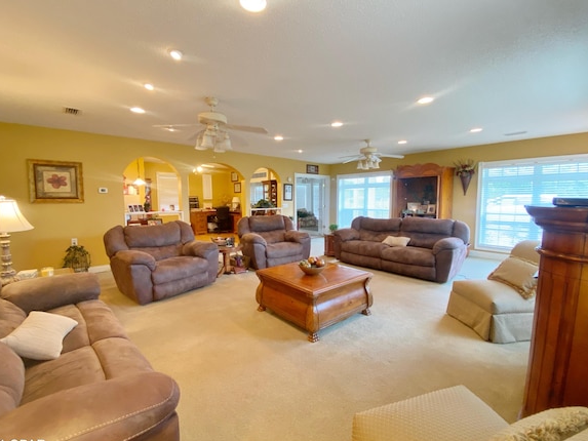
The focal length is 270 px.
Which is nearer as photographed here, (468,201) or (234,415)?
(234,415)

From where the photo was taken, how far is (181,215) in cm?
563

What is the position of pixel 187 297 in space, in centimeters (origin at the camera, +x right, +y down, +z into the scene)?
(-138, 100, 344)

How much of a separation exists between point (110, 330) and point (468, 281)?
10.4 ft

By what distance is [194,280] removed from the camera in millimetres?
3643

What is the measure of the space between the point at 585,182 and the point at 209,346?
6576mm

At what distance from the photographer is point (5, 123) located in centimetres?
392

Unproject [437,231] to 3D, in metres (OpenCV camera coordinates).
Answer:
(2.51, 0.19, 4.70)

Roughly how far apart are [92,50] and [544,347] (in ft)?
11.1

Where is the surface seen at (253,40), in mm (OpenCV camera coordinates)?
(-290, -1300, 1934)

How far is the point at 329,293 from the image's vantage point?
8.46 feet

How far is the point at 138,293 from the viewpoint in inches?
124

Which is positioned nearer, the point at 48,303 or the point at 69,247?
the point at 48,303

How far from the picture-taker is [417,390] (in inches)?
70.7

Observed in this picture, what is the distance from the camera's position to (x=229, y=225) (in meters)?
9.51

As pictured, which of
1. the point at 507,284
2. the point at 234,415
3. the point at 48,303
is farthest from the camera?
the point at 507,284

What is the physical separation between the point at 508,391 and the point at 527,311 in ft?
3.12

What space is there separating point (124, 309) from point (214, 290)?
1.07m

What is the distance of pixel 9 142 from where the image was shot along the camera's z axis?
3962mm

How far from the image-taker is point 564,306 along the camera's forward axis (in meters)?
1.15

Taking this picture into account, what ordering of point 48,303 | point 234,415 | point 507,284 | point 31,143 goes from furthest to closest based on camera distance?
1. point 31,143
2. point 507,284
3. point 48,303
4. point 234,415

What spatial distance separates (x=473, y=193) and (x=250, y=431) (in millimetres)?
6338

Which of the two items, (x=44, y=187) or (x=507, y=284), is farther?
(x=44, y=187)
